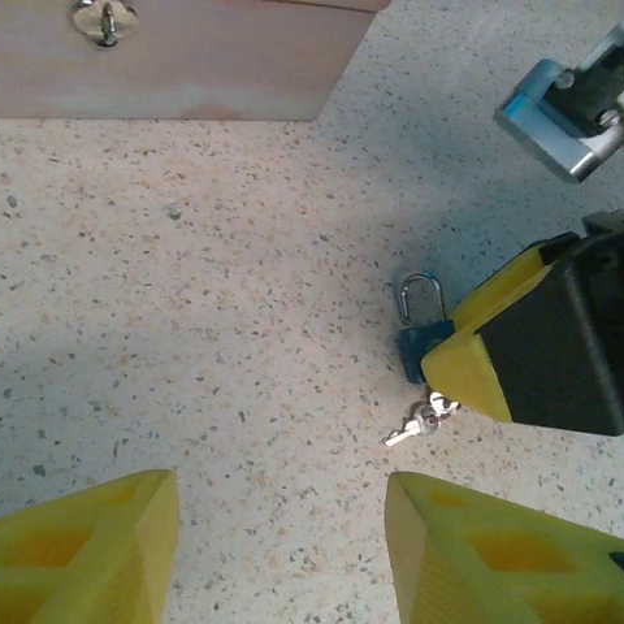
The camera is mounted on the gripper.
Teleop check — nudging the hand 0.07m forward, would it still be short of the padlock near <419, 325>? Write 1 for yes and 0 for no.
1

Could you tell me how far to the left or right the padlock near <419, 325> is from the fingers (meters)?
Right: 0.066m.

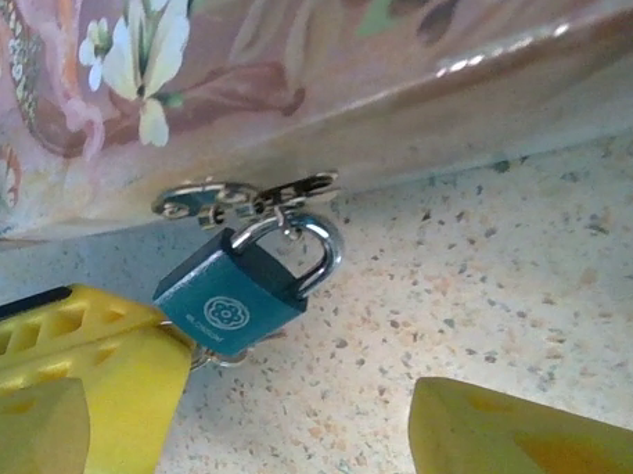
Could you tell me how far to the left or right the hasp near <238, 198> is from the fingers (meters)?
Left: 0.002m.

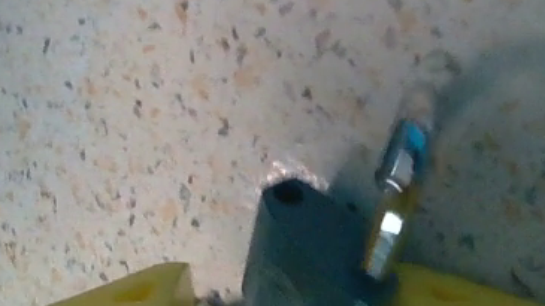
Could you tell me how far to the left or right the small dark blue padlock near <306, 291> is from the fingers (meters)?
Right: 0.002m.

